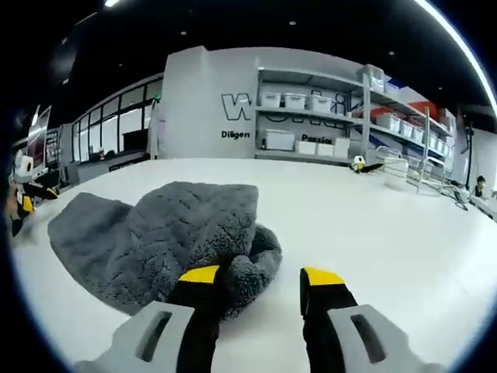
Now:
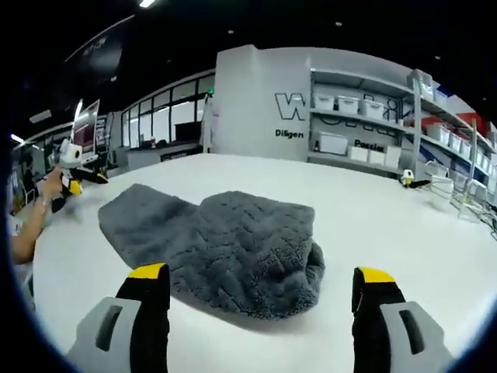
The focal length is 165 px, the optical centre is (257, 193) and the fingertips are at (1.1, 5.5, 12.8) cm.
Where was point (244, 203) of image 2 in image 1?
[180, 192]
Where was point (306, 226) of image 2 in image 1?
[247, 208]
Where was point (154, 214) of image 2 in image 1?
[98, 222]
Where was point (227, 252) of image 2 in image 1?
[162, 248]
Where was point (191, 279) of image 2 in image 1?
[133, 286]
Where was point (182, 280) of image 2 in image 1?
[123, 288]
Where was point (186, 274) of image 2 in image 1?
[128, 281]
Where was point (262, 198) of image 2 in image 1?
[199, 184]
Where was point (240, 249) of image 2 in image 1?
[176, 245]
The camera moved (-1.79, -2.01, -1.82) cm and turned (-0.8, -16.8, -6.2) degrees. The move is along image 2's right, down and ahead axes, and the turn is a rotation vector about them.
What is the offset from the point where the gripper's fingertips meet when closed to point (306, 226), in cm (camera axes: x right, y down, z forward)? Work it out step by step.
Match in image 1: (247, 208)
Lens distortion: small
Without the rotation = (247, 208) rotated by (0.8, 16.8, 6.2) degrees = (294, 207)
Parallax in y = 207 - 226 = -19 px
Pixels from centre = 207 - 193 = 14 px
Depth = (focal length * move down - pixels from centre * move ahead) / parallax = (165 * (-2.01) - 14 * (-1.82)) / (-19) = (-331.65 - (-25.48)) / (-19) = -306.17 / (-19) = 16.1 cm
Right of the camera ~ 5.0 cm
Down from the camera ~ 3.3 cm
From the fingertips = (right, down, depth) - fingertips = (5.0, 3.3, 16.1) - (1.1, 5.5, 12.8) = (3.9, -2.2, 3.3) cm
Between the fingers? no
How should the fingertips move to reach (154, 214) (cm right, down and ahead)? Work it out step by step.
Match in image 1: (98, 222)
Lens distortion: too large to triangulate
Depth by eye ~ 23.8 cm
Right of the camera ~ -17.3 cm
Down from the camera ~ 3.4 cm
From the fingertips = (right, down, depth) - fingertips = (-17.3, 3.4, 23.8) - (1.1, 5.5, 12.8) = (-18.4, -2.1, 11.0) cm
Between the fingers? no
